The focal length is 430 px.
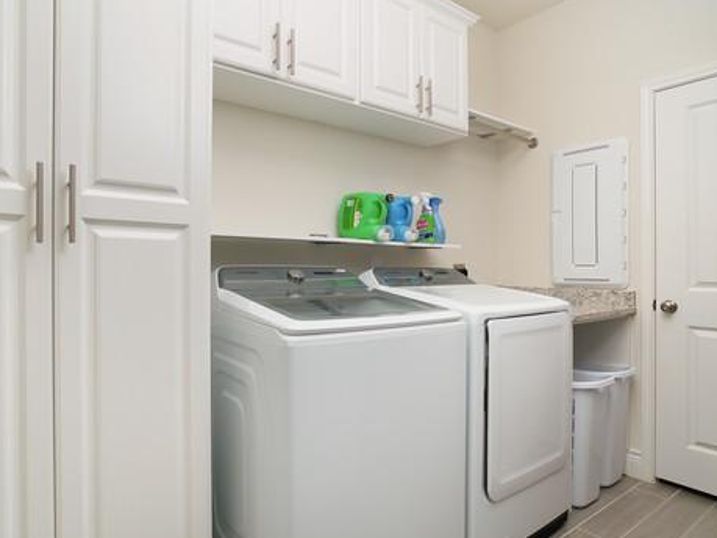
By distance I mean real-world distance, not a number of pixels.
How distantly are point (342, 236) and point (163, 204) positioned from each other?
118cm

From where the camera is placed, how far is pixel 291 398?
1.17 meters

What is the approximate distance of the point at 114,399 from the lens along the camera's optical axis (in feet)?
3.50

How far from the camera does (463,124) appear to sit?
237cm

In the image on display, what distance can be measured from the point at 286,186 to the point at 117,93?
1.08 meters

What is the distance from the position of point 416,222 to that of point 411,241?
0.66ft

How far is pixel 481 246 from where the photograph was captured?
316 centimetres

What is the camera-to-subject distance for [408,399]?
1.40m

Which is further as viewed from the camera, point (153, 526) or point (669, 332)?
point (669, 332)

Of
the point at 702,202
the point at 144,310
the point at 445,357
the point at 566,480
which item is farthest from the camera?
the point at 702,202

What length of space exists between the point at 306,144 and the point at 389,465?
1561 millimetres

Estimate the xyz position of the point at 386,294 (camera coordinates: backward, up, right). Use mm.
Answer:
(-1887, -112, 118)

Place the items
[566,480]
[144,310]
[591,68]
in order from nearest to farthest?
[144,310] < [566,480] < [591,68]

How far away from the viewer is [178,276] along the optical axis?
46.6 inches

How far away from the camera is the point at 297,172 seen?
2169mm

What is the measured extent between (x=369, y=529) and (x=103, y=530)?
73cm

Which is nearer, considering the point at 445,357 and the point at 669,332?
the point at 445,357

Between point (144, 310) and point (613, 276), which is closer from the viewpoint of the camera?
point (144, 310)

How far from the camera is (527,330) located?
176 cm

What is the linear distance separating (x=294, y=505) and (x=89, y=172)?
1.02 metres

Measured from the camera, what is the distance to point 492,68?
10.6 ft

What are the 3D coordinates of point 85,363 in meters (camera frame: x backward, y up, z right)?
(-1.03, -0.23, -0.68)

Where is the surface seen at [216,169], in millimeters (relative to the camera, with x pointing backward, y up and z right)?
(-1892, 445, -640)
